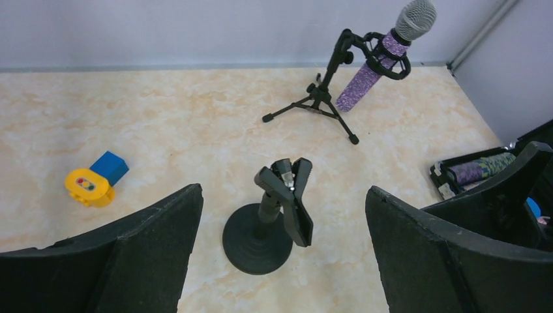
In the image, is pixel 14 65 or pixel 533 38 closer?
pixel 14 65

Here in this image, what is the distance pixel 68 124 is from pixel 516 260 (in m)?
0.60

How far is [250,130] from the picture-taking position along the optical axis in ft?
1.81

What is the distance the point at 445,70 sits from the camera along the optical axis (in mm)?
784

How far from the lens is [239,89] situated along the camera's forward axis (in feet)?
1.97

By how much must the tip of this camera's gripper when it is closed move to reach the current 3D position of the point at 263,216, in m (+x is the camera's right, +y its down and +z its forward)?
(-0.021, 0.055, 0.200)

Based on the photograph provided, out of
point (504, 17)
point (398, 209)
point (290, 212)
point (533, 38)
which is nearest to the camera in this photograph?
point (398, 209)

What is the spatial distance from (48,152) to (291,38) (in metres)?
0.52

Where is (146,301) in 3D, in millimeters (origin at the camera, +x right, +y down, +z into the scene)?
(-44, 47, 91)

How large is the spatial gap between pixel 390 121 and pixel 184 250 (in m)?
0.60

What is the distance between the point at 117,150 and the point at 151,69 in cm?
21.2

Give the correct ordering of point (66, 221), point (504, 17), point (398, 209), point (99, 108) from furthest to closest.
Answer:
point (504, 17) → point (99, 108) → point (66, 221) → point (398, 209)

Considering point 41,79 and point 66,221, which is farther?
point 41,79

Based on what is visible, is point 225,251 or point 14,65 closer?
point 225,251

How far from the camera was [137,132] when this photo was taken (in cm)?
50.2

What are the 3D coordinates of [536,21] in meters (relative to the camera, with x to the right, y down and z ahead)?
(0.576, -0.306, 0.631)

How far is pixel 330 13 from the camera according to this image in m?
0.61

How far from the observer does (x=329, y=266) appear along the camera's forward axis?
1.452ft

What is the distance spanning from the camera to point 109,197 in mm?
424

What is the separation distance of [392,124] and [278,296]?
0.44 metres

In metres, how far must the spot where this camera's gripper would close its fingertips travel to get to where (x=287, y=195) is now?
0.10

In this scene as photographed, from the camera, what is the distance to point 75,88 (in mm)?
527

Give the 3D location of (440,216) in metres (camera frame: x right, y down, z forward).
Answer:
(0.142, 0.054, 0.250)

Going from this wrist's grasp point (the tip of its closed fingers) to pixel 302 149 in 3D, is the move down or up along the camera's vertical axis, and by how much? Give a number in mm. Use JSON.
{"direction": "up", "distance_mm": 33}

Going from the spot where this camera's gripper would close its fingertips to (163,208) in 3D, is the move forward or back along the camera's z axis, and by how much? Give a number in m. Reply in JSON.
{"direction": "back", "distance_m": 0.042}

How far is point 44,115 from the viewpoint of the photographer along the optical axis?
48.6cm

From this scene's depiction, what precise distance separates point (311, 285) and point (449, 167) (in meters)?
0.35
